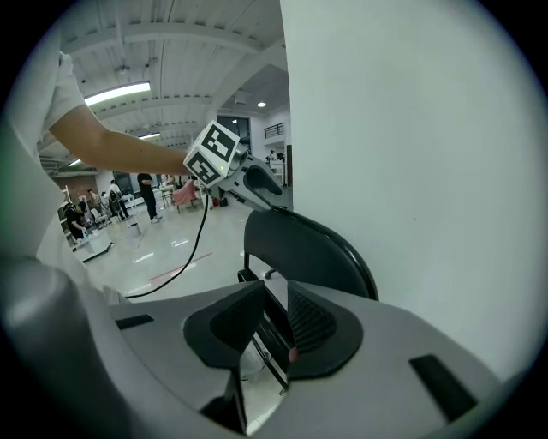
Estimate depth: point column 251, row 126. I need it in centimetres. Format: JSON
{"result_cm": 481.6}
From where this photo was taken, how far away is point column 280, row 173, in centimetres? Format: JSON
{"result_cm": 396.5}
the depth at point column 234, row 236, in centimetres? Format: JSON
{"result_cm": 204.3}
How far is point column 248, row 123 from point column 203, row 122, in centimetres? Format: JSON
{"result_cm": 201.7}
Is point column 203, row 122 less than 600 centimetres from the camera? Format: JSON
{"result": true}
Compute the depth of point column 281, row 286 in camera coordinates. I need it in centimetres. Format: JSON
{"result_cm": 115.4}
